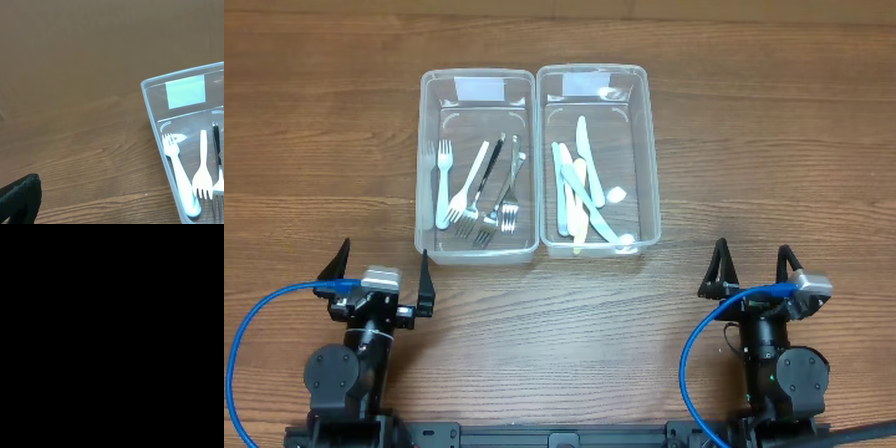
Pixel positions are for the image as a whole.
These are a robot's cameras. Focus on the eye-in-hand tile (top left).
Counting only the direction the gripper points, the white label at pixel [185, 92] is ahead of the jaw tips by 12.8 inches.
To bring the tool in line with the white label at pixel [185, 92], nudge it right.
